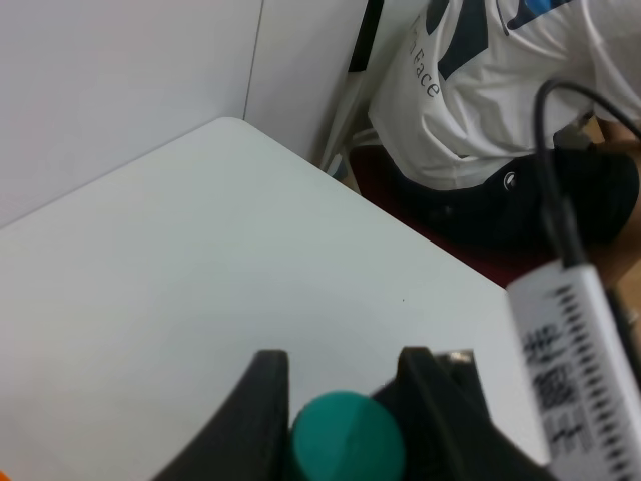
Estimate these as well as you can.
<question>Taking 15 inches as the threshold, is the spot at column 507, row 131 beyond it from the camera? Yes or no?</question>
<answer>Yes</answer>
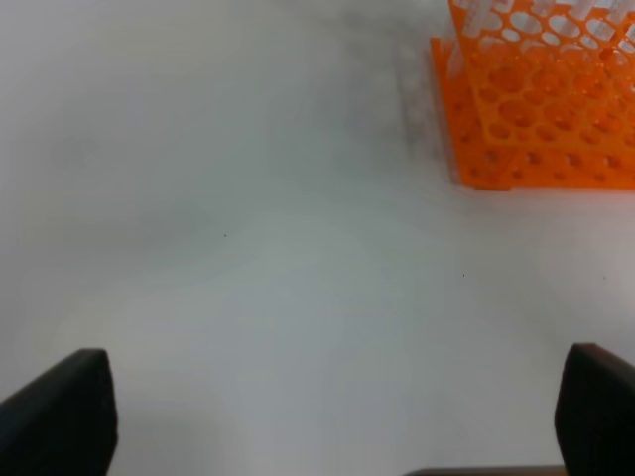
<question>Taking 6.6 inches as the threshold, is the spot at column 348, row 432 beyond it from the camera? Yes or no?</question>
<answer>Yes</answer>
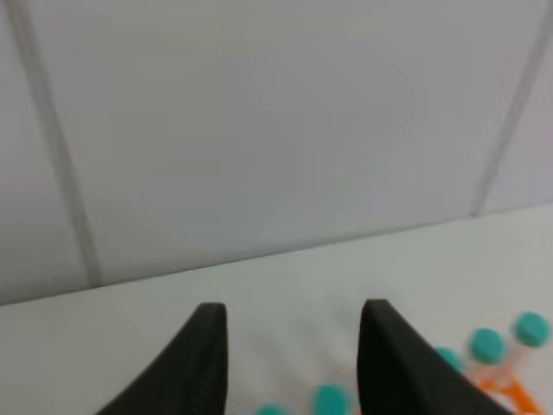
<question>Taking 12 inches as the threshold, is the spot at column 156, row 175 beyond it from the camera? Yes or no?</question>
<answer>Yes</answer>
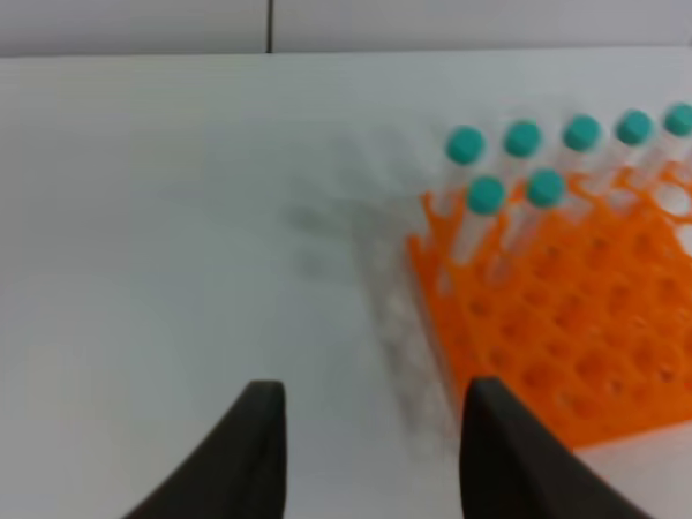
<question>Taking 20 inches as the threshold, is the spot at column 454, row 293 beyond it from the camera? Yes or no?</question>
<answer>No</answer>
